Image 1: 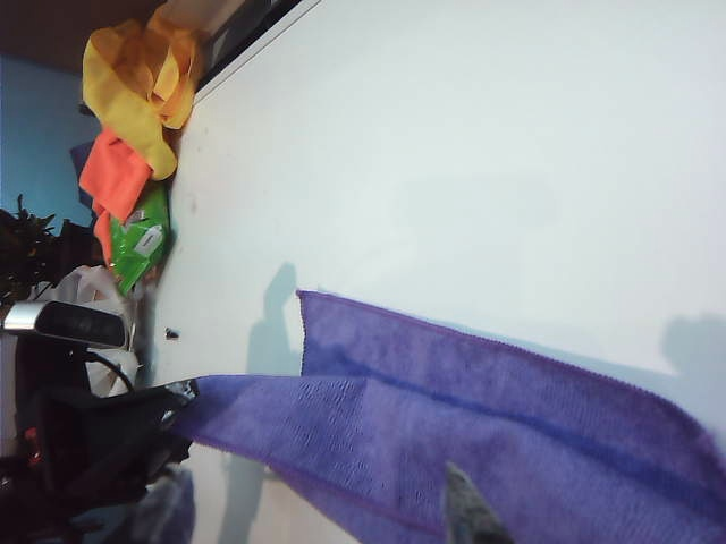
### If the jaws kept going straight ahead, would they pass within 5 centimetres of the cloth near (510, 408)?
no

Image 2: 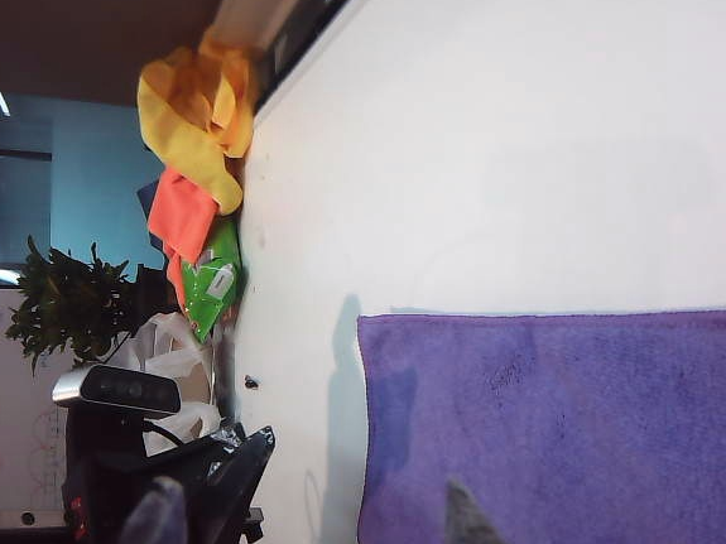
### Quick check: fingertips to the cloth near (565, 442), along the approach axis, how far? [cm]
The cloth near (565, 442) lies ahead of the gripper tips, along the gripper axis, by 9.4 centimetres.

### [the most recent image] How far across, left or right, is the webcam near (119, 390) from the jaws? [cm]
The sideways correction needed to align the end effector with the webcam near (119, 390) is 14.5 centimetres left.

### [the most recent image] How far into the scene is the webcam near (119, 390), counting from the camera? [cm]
The picture puts the webcam near (119, 390) at a depth of 34.5 centimetres.

